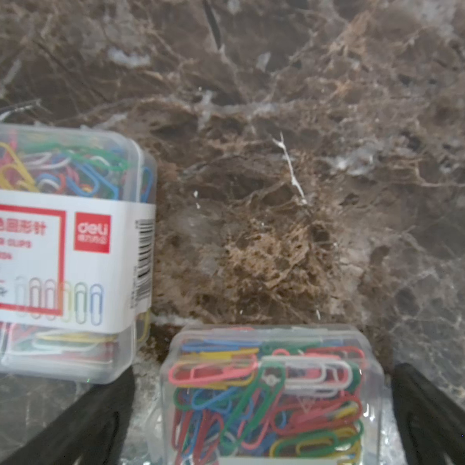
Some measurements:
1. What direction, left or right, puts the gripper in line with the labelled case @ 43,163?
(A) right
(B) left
(B) left
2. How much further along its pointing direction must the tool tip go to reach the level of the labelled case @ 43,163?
10 mm
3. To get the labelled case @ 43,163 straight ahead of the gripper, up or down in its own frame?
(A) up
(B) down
(A) up
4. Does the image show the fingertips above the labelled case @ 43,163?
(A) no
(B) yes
(A) no
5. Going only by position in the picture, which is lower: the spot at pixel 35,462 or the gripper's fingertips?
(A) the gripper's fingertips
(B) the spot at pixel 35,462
(B) the spot at pixel 35,462
